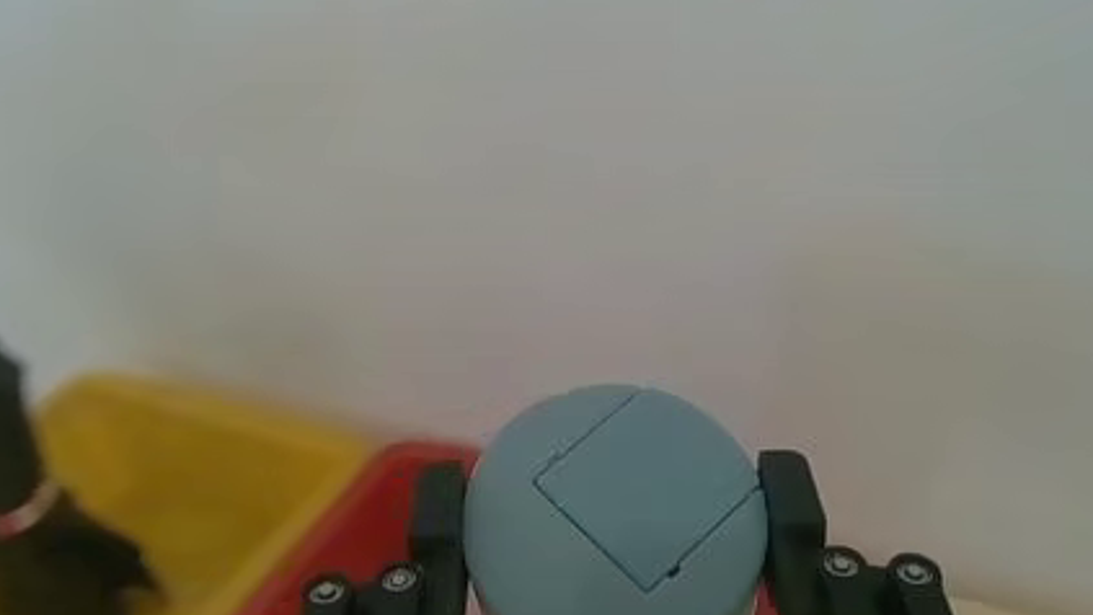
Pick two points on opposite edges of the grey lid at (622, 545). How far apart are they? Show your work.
Real span ≈ 4.6 cm
Endpoints: (466, 545), (766, 545)
Span in the image = 766 - 466 = 300 px
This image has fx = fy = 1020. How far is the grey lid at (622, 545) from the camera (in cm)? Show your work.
Distance = focal length × real span / span in the image = 1020 × 4.6 / 300 = 15.6 cm
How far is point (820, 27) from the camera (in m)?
0.26
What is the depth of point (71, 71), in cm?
41.7
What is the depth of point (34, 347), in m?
0.56
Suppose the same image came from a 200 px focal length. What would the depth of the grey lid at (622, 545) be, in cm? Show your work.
Distance = focal length × real span / span in the image = 200 × 4.6 / 300 = 3.1 cm
